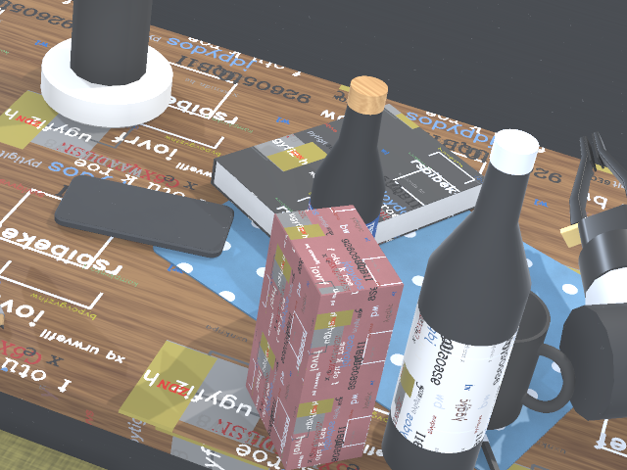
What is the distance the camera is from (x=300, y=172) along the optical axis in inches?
53.65

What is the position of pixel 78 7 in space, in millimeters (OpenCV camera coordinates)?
(-230, -223, 1391)

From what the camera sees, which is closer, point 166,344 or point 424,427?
point 424,427

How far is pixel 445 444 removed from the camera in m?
1.07

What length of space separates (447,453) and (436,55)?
2.366 ft

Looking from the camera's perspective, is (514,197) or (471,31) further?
(471,31)

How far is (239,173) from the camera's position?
1346mm

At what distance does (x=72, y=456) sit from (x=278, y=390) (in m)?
1.29

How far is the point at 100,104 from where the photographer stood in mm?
1408

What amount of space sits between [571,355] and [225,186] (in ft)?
1.27

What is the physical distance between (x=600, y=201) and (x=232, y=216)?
0.39m

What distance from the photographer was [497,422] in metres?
1.16

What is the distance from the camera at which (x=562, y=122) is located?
1.69 m

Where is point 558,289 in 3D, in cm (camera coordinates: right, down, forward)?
(22.9, 5.1, 132.9)

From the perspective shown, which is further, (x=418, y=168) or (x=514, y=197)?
(x=418, y=168)

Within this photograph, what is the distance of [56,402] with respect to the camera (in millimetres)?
1141

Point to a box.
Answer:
(321, 335)

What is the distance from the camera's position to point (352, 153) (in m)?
1.14
